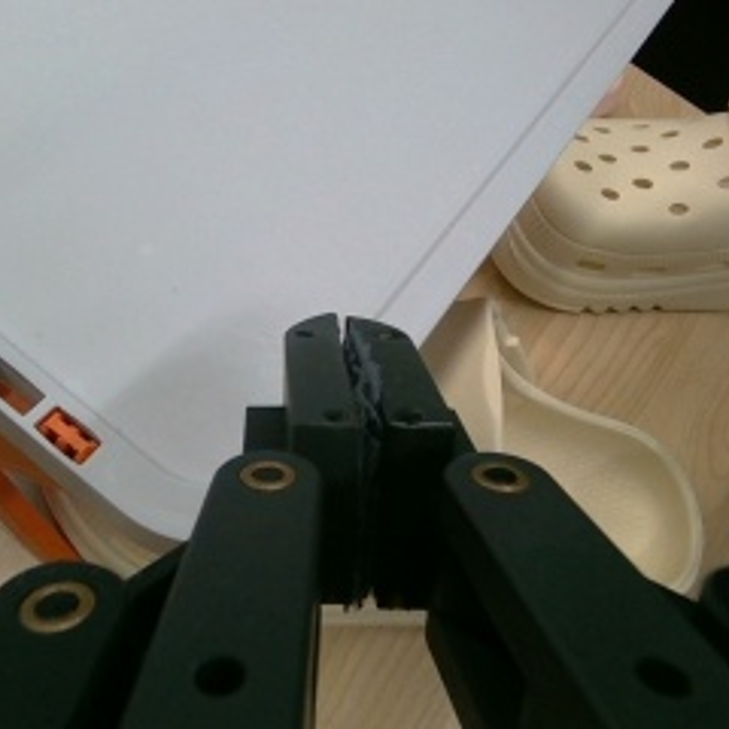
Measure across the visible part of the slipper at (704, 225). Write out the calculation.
Real size: about 10.3 cm
Edge pixels: (704, 119), (704, 308)
Apparent size = 308 - 119 = 189 px
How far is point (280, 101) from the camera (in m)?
0.172
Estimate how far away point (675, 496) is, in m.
0.281
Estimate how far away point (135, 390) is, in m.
0.127
